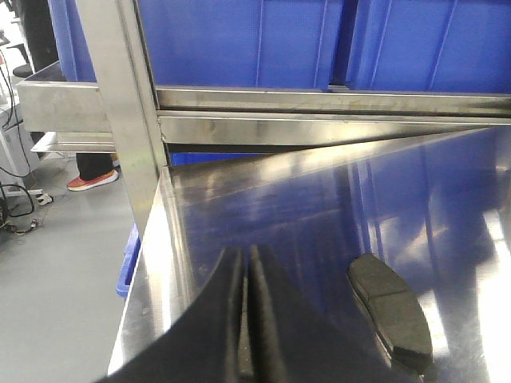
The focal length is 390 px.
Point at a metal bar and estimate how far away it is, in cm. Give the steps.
Location: (108, 20)
Opposite edges: (108, 117), (154, 104)
Apparent size = √((154 − 108)² + (117 − 104)²) = 48 px
Real size ≈ 6.2 cm
Depth = focal length × real size / apparent size = 390 × 6.2 / 48 = 50.4 cm
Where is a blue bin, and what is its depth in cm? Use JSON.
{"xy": [441, 45], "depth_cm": 61.7}
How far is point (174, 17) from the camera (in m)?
0.584
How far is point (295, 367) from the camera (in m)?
0.060
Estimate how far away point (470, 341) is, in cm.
26.3
